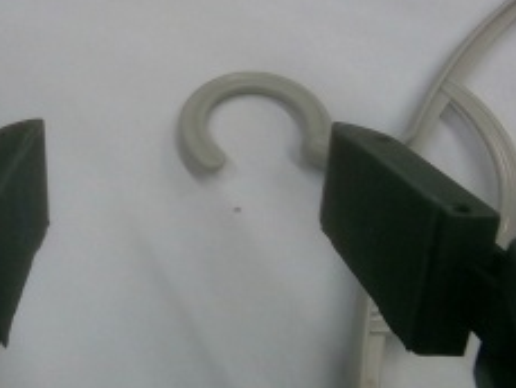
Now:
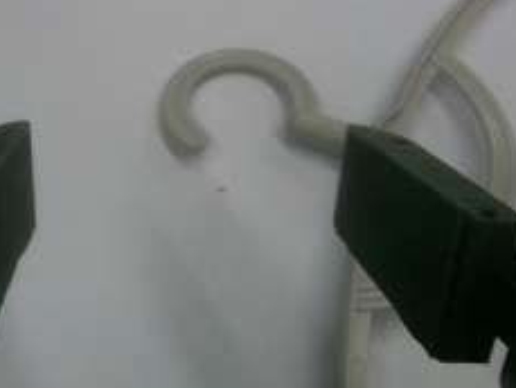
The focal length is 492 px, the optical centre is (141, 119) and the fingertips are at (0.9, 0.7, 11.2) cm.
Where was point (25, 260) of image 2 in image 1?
[39, 260]
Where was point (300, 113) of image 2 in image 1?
[315, 138]
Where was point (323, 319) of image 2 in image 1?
[336, 340]
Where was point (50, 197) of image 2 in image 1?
[67, 209]
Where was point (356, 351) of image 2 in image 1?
[369, 373]
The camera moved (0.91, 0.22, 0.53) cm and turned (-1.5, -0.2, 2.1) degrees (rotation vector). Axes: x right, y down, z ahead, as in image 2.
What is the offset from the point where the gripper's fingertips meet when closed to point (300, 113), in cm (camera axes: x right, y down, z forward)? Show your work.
Match in image 1: (315, 138)
Lens distortion: small
Corrected for the turn = (315, 138) rotated by (1.5, 0.2, -2.1) degrees = (317, 119)
Disparity in x = 317 - 300 = 17 px
Pixels from centre = 317 - 141 = 176 px
Depth = (focal length · move right - pixels from centre · move ahead) / disparity = (492 · 0.91 - 176 · 0.53) / 17 = (447.72 - 93.28) / 17 = 354.44 / 17 = 20.8 cm
Right of the camera = (x - centre x) · depth / focal length = (300 - 141) · 20.8 / 492 = 6.7 cm
Down from the camera = (y - centre y) · depth / focal length = (113 - 119) · 20.8 / 492 = -0.3 cm
From the fingertips = (right, down, depth) - fingertips = (6.7, -0.3, 20.8) - (0.9, 0.7, 11.2) = (5.8, -1.0, 9.6) cm
Between the fingers? no
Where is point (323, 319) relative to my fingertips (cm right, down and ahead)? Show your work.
Match in image 1: (336, 340)
Lens distortion: small
Corrected for the turn = (336, 340) rotated by (1.5, 0.2, -2.1) degrees = (343, 318)
Disparity in x = 343 - 323 = 20 px
Pixels from centre = 343 - 141 = 202 px
Depth = (focal length · move right - pixels from centre · move ahead) / disparity = (492 · 0.91 - 202 · 0.53) / 20 = (447.72 - 107.06) / 20 = 340.66 / 20 = 17.0 cm
Right of the camera = (x - centre x) · depth / focal length = (323 - 141) · 17.0 / 492 = 6.3 cm
Down from the camera = (y - centre y) · depth / focal length = (319 - 119) · 17.0 / 492 = 6.9 cm
From the fingertips = (right, down, depth) - fingertips = (6.3, 6.9, 17.0) - (0.9, 0.7, 11.2) = (5.4, 6.2, 5.8) cm
Between the fingers? no
